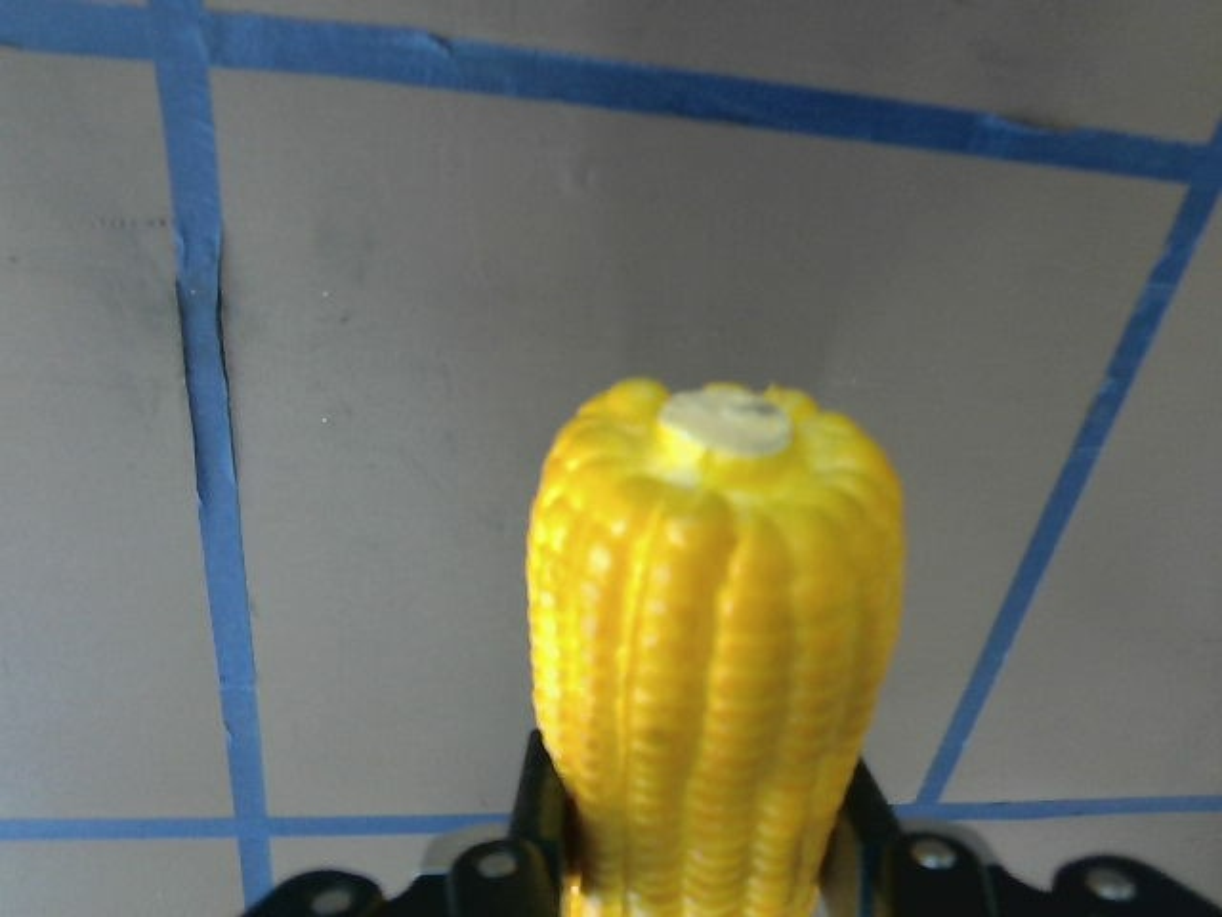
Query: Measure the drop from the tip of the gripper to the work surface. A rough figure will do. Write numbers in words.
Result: ninety-six millimetres
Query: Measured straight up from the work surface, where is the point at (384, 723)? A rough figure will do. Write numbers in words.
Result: zero millimetres
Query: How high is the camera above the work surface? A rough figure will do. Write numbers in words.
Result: two hundred three millimetres
